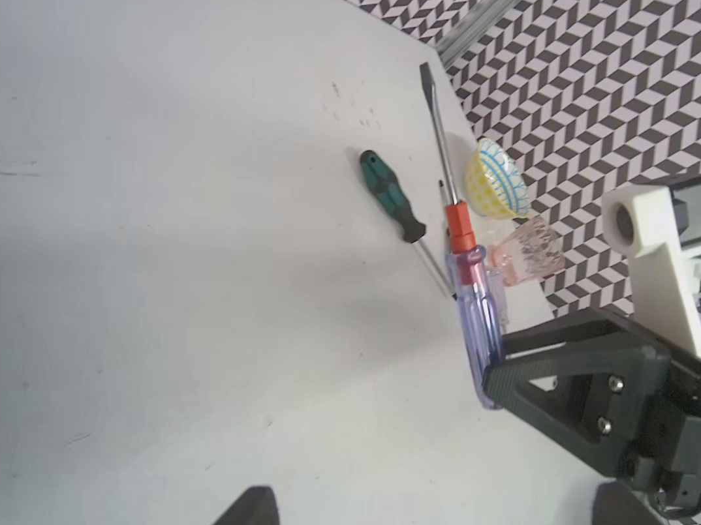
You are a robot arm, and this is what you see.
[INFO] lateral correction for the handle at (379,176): left
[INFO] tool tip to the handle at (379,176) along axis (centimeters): 37.2
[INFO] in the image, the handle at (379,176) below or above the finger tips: above
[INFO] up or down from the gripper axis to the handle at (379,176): down
